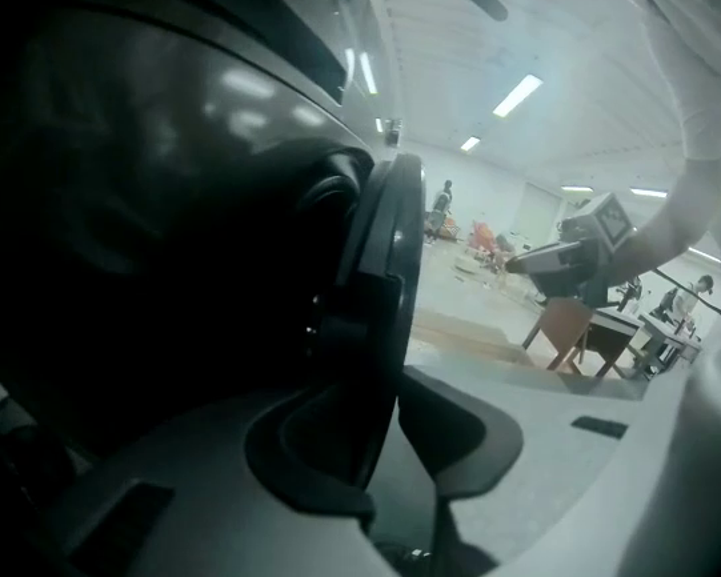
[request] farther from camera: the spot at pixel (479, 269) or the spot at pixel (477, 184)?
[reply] spot at pixel (477, 184)
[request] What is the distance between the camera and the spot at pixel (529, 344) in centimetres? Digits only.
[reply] 121
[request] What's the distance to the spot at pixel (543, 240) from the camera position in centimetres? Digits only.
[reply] 502
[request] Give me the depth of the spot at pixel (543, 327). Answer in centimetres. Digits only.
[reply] 110
